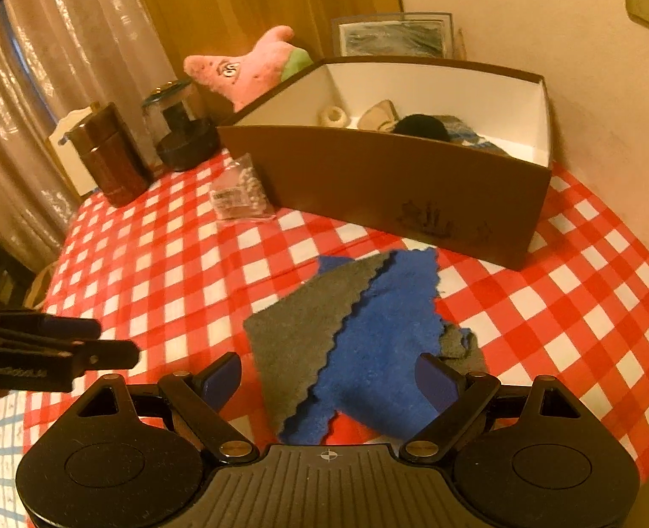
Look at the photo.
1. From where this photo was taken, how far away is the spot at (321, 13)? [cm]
49.6 cm
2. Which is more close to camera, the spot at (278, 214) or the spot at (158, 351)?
the spot at (158, 351)
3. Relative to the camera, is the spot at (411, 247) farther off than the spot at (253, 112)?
no
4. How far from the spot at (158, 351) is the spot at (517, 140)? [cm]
53.2 cm
